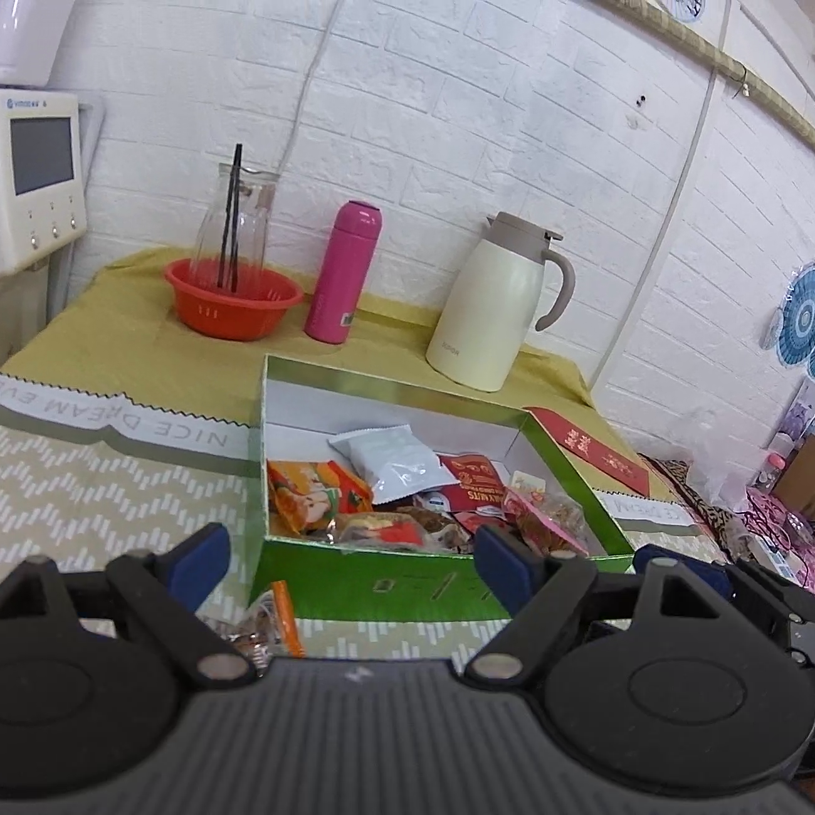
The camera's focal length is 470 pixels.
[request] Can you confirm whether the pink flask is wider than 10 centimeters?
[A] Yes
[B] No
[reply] B
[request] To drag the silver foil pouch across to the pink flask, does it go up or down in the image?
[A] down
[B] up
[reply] B
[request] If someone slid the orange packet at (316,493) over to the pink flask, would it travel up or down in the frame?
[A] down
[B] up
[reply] B
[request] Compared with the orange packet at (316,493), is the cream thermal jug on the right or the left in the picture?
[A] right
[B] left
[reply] A
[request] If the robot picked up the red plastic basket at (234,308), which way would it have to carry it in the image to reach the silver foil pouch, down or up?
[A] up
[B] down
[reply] B
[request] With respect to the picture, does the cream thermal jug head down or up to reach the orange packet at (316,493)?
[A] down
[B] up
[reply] A
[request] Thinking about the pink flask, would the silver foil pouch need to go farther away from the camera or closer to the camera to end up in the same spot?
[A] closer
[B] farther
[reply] B
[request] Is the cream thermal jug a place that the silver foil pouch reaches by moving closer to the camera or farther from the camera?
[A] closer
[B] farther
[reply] B
